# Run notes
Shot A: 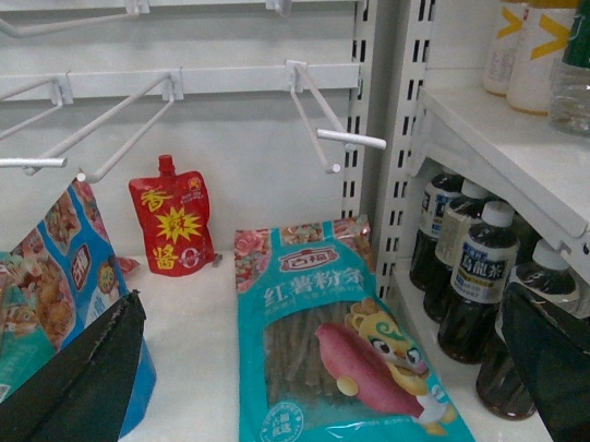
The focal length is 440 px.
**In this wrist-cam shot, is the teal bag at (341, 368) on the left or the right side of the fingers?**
right

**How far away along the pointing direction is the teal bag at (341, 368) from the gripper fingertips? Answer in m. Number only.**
0.207

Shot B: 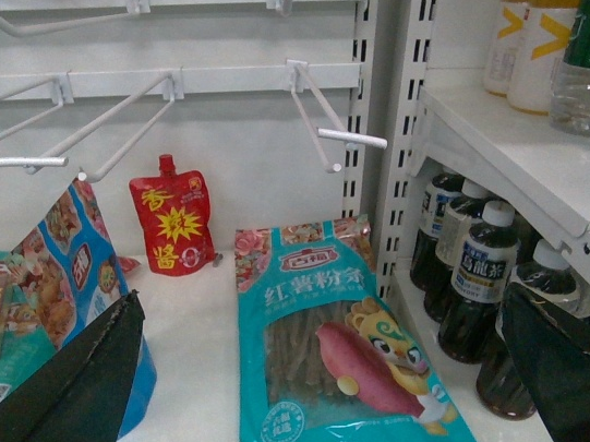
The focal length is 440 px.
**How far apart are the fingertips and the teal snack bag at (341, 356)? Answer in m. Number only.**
0.350

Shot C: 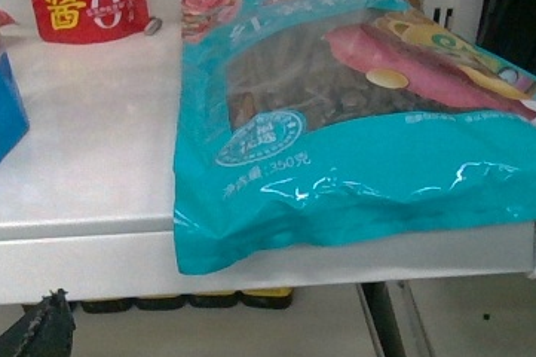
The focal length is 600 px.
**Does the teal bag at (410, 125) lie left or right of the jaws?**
right

